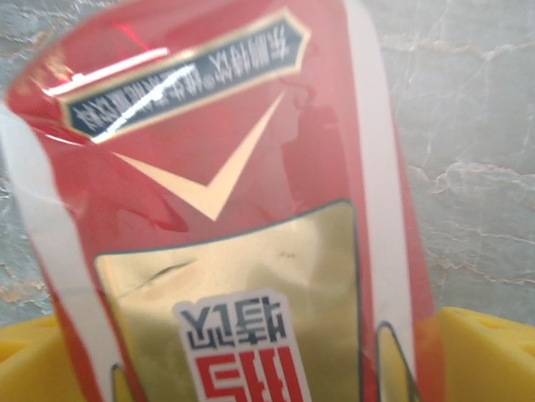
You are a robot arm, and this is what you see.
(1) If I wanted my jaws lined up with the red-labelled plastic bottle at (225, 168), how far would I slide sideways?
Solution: 0.007 m to the left
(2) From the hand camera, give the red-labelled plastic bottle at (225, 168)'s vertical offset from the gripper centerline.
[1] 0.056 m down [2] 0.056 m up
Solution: [2]
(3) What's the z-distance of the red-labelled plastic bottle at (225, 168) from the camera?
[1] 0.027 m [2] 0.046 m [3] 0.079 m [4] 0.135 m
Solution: [2]
